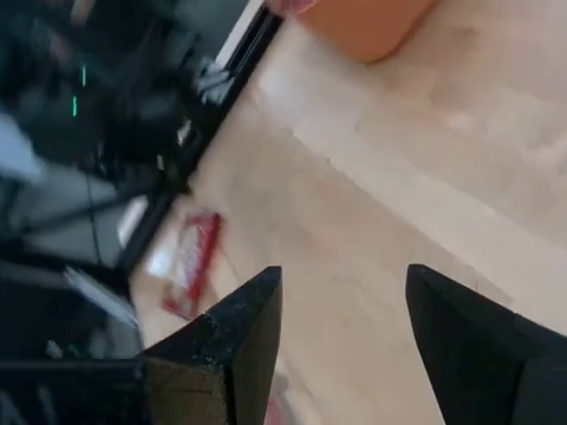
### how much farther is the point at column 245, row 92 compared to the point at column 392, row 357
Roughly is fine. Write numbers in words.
Thirty-five centimetres.

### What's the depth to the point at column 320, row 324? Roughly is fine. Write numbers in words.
Thirty-eight centimetres.

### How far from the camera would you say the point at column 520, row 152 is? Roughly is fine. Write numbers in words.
Twenty-nine centimetres.

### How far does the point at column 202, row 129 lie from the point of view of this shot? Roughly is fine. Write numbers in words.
Sixty-nine centimetres.

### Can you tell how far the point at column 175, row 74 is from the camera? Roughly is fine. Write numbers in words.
Sixty-three centimetres.

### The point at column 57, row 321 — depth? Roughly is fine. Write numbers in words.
Seventy-eight centimetres.

